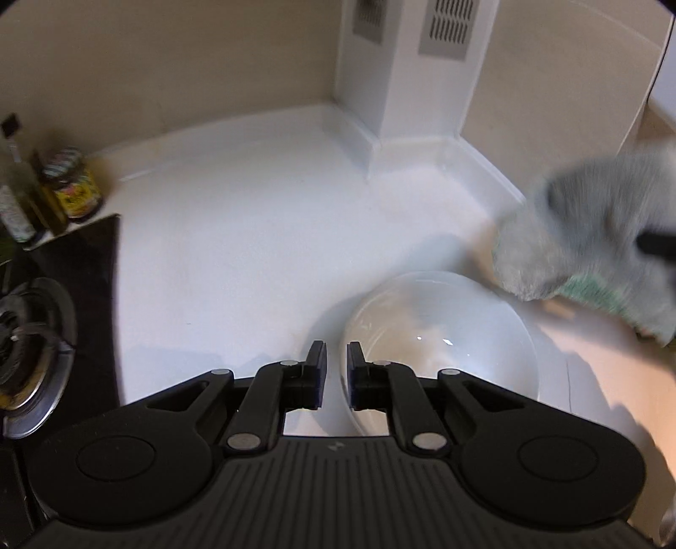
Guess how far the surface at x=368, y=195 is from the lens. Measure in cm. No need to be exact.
32 centimetres

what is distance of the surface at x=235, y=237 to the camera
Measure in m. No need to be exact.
0.26 metres

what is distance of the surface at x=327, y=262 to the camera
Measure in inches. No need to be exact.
10 inches

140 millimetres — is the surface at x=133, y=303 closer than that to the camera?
nope

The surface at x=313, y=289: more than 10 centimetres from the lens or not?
yep

